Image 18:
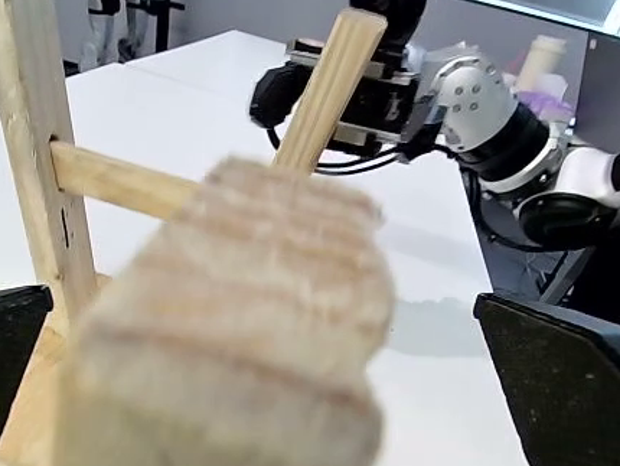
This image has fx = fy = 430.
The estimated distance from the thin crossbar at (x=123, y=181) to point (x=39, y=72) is 6.4 cm.
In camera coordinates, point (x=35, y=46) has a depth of 20.3 cm.
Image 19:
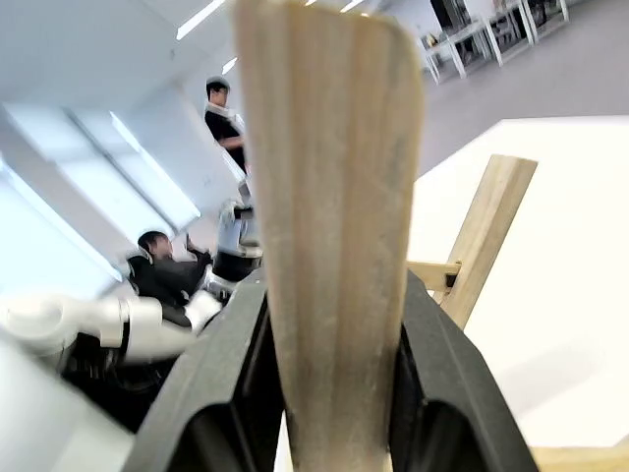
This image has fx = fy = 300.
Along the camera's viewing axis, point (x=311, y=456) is 7.2 cm out.
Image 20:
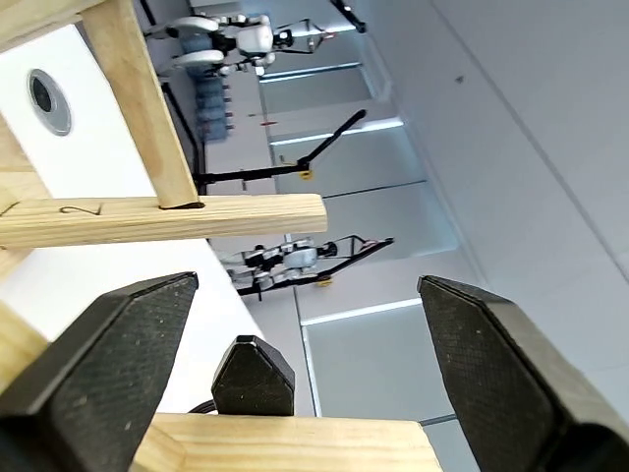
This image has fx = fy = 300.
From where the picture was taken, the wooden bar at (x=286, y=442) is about 12.1 cm away.
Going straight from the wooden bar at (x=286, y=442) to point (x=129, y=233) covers 12.6 cm.
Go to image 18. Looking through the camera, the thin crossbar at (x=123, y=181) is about 21.8 cm away.
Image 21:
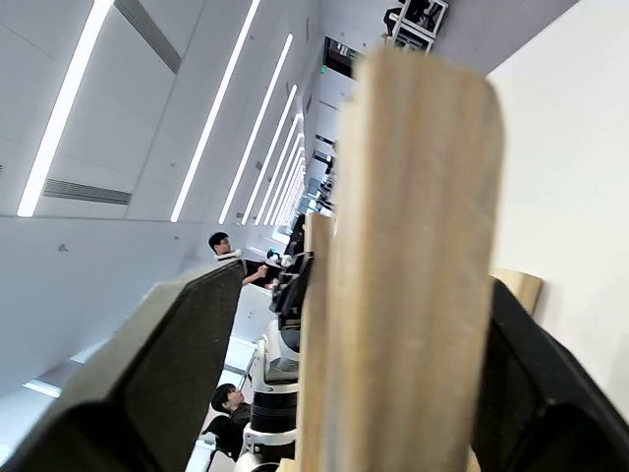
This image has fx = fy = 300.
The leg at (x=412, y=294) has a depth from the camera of 5.6 cm.
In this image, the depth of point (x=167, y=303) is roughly 6.4 cm.
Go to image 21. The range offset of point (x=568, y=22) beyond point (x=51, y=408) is 27.8 cm.
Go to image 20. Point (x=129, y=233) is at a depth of 15.5 cm.
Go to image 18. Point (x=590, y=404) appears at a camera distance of 6.8 cm.
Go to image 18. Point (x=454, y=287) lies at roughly 46.7 cm from the camera.
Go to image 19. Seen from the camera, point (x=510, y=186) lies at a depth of 16.3 cm.
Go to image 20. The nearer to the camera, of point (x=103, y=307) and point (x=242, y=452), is point (x=103, y=307).
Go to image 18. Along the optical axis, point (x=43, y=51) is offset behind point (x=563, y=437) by 13.7 cm.
